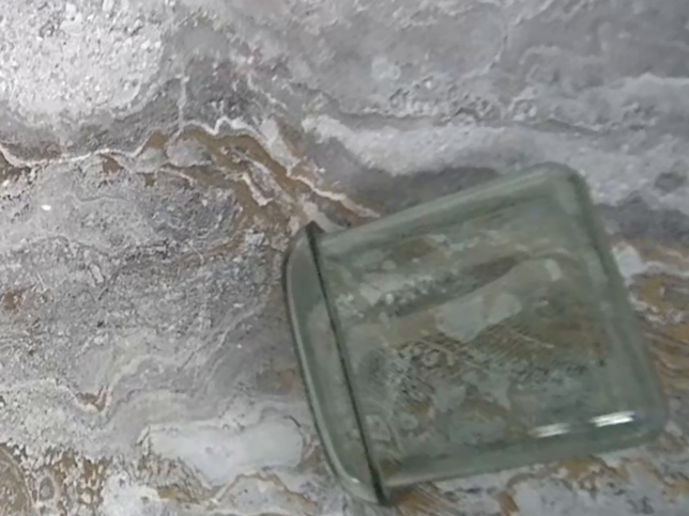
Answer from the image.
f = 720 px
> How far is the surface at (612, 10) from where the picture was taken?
18.3 centimeters.
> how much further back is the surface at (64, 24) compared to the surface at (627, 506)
4.3 centimeters.
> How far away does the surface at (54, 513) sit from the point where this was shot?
18.1 centimeters.
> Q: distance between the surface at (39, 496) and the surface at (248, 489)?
6.0 centimeters.
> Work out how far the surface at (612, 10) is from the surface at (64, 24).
13.8 centimeters.
